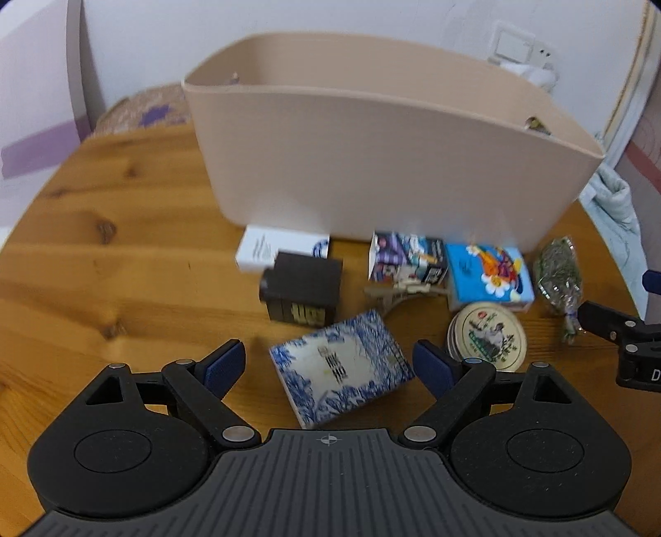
(1) The blue-white box at pixel column 341, row 368 is how far from the camera?
Solution: 0.148 metres
(2) The spot at pixel column 340, row 497 — depth?
Solution: 0.043 metres
(3) Could you estimate how far the spot at pixel column 372, row 487 is from the camera?
Solution: 0.045 metres
(4) Which of the two, the spot at pixel column 91, row 318 or the spot at pixel column 448, row 112, is further from the camera?
Solution: The spot at pixel column 91, row 318
